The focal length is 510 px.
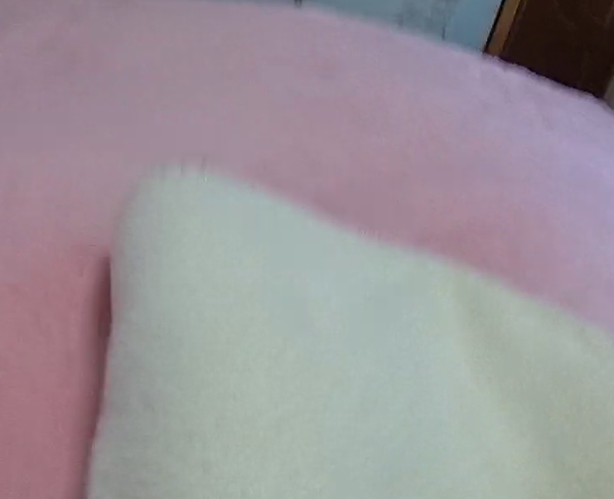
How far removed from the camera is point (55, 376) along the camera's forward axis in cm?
19.0

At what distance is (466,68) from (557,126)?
0.196 meters

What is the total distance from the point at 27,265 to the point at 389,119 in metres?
0.395

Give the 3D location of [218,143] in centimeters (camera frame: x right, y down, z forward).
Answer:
(-6.5, -8.3, 38.5)

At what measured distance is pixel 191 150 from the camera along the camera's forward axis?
36.7 centimetres

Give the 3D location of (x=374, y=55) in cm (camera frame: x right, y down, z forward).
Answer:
(10.9, -29.8, 73.7)

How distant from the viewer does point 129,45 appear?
55.3cm

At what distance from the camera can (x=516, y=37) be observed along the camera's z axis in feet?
7.690

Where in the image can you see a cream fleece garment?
(324, 417)

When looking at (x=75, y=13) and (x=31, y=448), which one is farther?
(x=75, y=13)

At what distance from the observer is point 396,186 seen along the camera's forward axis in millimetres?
403

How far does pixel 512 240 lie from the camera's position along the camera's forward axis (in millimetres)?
396

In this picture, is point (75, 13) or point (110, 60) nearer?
point (110, 60)

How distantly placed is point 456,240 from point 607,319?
0.145 metres

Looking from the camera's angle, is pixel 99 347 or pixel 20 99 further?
pixel 20 99

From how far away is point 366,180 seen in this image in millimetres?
397

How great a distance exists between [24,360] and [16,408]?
2.5cm

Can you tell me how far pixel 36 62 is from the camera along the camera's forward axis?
475 millimetres
